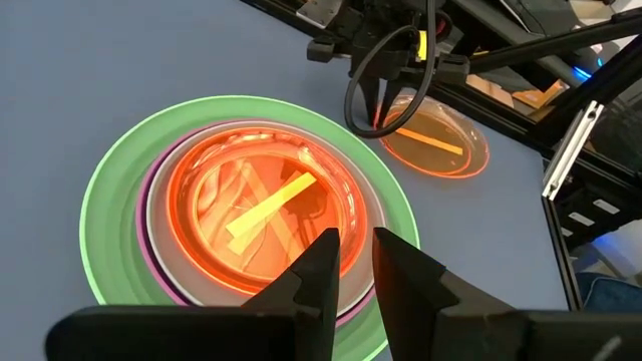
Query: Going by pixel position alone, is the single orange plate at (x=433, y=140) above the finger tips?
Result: Yes.
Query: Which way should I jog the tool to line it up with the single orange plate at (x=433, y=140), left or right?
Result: Relative to the gripper, the single orange plate at (x=433, y=140) is on the right.
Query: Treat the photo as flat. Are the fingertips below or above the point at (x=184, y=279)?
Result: In the photo, the fingertips are above the point at (x=184, y=279).
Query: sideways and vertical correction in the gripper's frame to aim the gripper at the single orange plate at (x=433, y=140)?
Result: The alignment correction needed for the single orange plate at (x=433, y=140) in the end effector's frame is 14cm to the right and 4cm down.
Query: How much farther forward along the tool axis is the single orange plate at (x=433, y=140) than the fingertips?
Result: Ignoring sideways offset, the single orange plate at (x=433, y=140) is ahead of the fingertips along the approach axis by 35cm.
